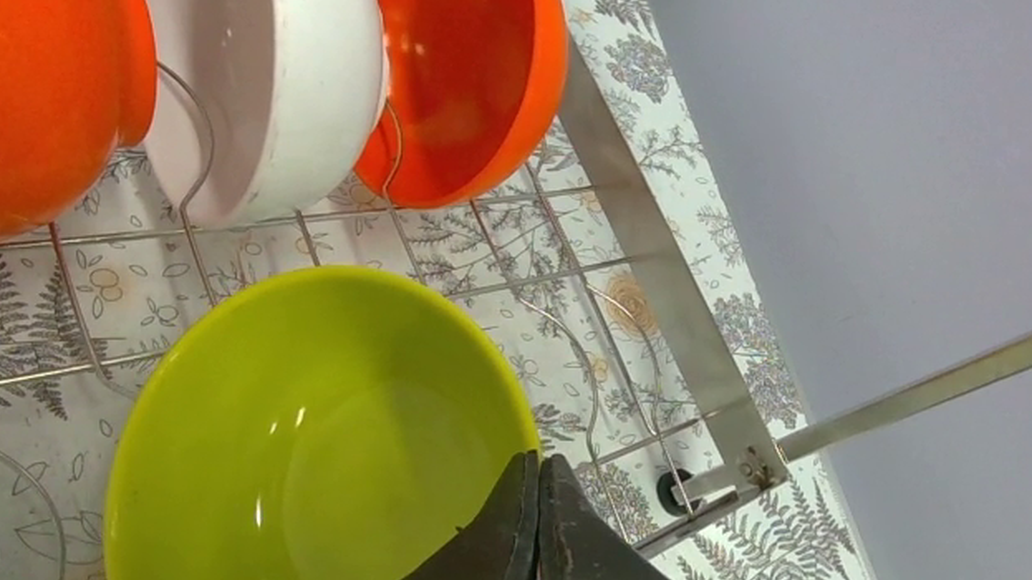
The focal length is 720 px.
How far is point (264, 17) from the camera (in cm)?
18.1
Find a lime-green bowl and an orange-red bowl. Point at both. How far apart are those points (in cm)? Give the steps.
Lime-green bowl: at (330, 423), depth ≈ 18.6 cm
Orange-red bowl: at (14, 38), depth ≈ 15.3 cm
Offset in the image plane ≈ 10.4 cm
Depth offset = 18.6 - 15.3 = 3.3 cm
Distance = sqrt(offset in the image plane^2 + depth offset^2) = sqrt(10.4^2 + 3.3^2) = 10.9 cm
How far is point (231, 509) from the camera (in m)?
0.182
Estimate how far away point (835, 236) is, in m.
0.486
